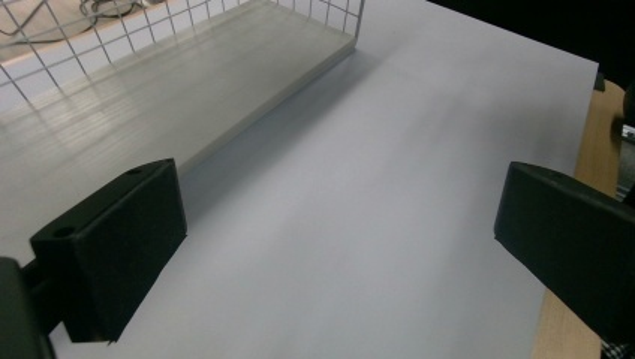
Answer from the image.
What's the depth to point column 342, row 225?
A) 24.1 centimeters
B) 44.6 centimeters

A

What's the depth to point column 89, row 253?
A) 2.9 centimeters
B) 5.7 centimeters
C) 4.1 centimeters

B

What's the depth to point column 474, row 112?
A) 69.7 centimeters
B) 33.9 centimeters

B

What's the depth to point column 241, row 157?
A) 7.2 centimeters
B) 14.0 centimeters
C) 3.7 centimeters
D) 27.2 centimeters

D

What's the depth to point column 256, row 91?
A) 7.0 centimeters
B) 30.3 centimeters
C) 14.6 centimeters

B

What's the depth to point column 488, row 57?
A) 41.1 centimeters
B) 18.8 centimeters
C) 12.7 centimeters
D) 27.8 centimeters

A

